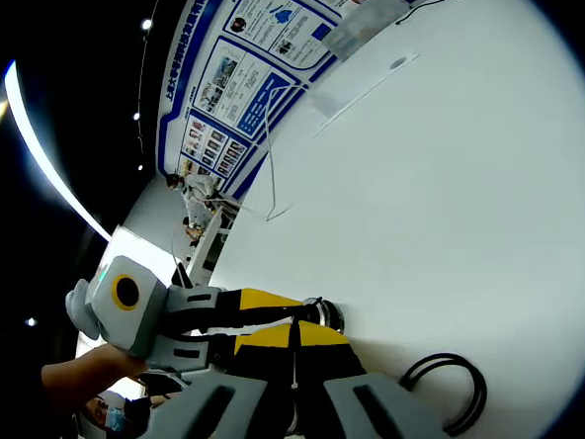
The estimated depth of point (211, 159) from the camera is 3.23 m.
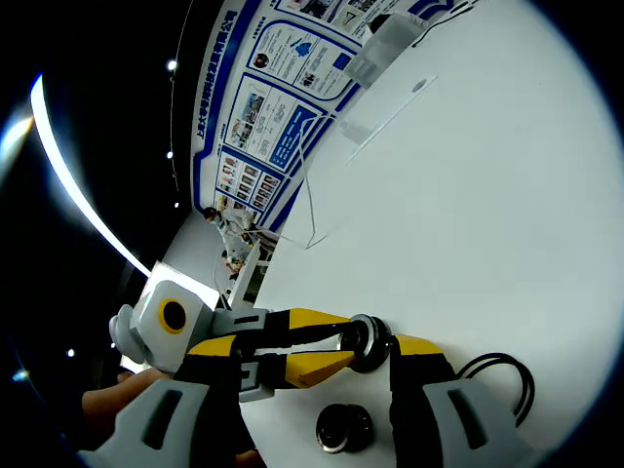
The estimated depth of point (269, 209) from the camera is 3.57 m.
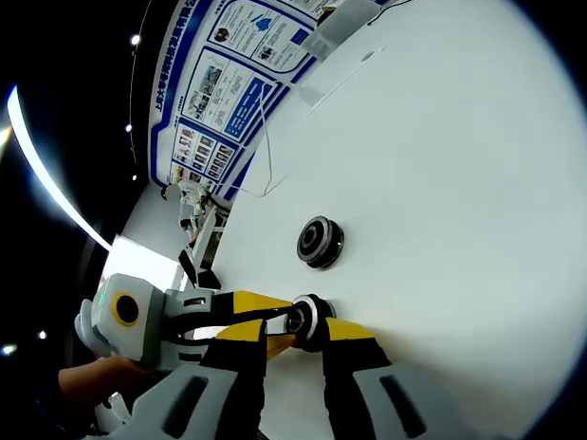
The estimated depth of point (194, 105) from the camera is 2.14 m.
